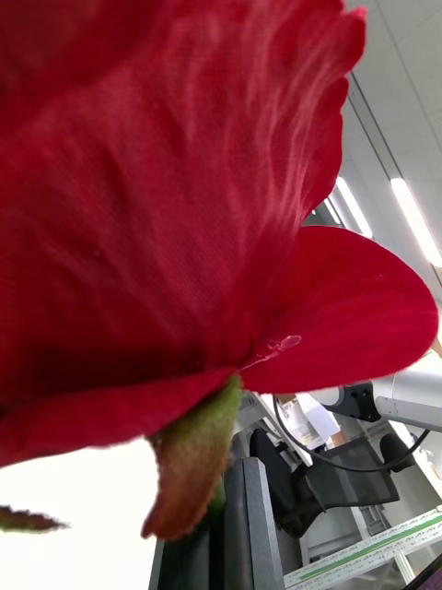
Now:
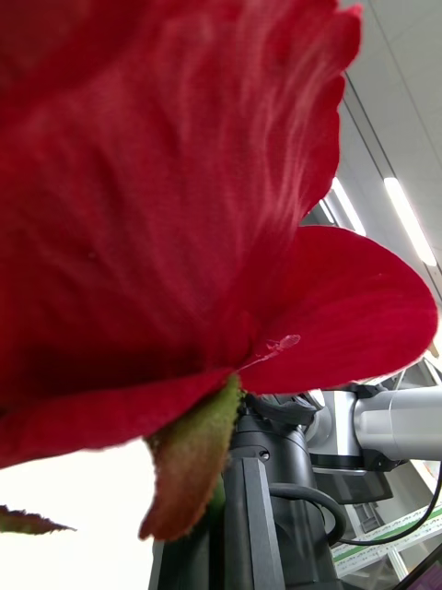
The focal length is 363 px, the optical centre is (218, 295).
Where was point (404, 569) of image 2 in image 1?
[411, 572]
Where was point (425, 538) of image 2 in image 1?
[432, 542]
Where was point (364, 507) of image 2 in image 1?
[370, 509]
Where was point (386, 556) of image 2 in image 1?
[392, 559]
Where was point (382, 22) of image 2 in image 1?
[389, 22]
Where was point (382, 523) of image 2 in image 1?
[389, 526]
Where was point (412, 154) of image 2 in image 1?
[419, 154]
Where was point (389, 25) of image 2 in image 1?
[396, 25]
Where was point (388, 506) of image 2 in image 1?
[394, 509]
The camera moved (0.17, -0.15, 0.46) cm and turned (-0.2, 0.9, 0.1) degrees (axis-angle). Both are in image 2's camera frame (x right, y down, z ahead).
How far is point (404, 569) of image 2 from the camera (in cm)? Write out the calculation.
Same point in image 1: (411, 572)
Lens distortion: too large to triangulate
Estimated depth ≈ 222.0 cm
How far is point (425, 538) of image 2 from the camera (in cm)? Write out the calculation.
Same point in image 1: (432, 542)
Lens distortion: too large to triangulate
Estimated depth ≈ 226.5 cm
